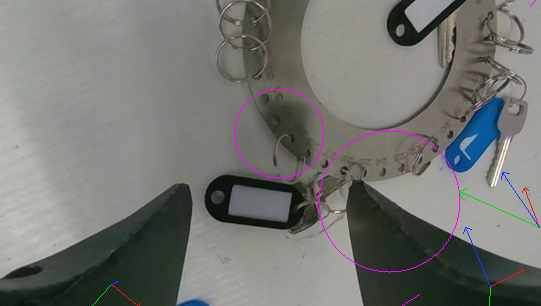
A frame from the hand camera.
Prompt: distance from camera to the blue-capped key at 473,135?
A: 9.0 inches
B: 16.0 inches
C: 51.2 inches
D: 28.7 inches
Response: A

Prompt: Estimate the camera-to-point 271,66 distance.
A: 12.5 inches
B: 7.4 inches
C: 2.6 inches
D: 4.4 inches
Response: B

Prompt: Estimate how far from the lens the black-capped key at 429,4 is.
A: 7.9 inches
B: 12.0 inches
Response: A

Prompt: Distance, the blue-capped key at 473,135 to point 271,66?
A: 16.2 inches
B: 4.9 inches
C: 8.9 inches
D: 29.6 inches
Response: B

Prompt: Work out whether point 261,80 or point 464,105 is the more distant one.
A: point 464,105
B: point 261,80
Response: A

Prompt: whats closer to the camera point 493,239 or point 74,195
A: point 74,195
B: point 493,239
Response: A

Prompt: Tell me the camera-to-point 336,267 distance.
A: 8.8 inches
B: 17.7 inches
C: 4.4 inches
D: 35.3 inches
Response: A

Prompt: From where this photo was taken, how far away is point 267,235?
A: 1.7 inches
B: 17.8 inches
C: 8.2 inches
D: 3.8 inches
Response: C

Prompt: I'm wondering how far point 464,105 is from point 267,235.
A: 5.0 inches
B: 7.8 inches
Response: A

